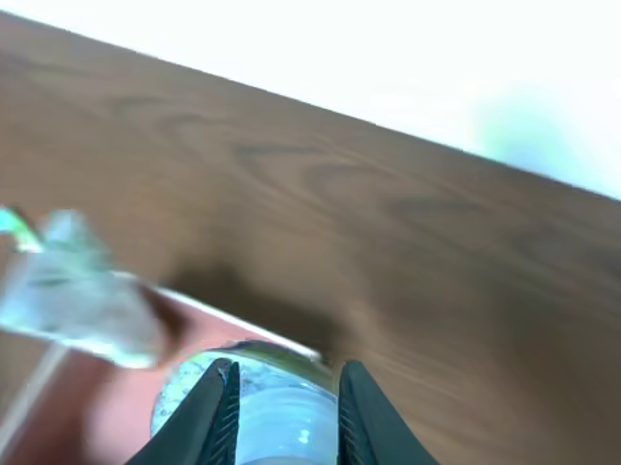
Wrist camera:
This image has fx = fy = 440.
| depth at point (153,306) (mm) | 400 |
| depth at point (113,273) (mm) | 307 |
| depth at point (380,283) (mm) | 454 |
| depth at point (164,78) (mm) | 594 |
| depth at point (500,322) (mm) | 433 |
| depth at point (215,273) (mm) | 463 |
